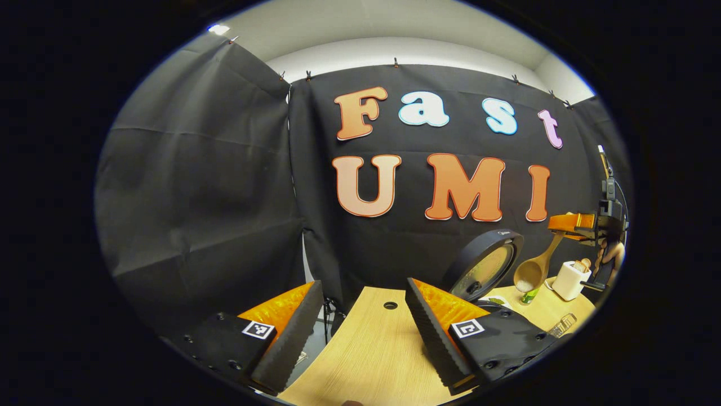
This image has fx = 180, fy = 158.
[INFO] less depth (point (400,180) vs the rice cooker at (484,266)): the rice cooker at (484,266)
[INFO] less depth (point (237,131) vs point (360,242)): point (237,131)
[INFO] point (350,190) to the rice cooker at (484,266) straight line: 66.6 centimeters
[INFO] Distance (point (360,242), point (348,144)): 54.5 centimeters
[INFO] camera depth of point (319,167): 91.5 centimeters
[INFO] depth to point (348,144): 81.3 centimeters
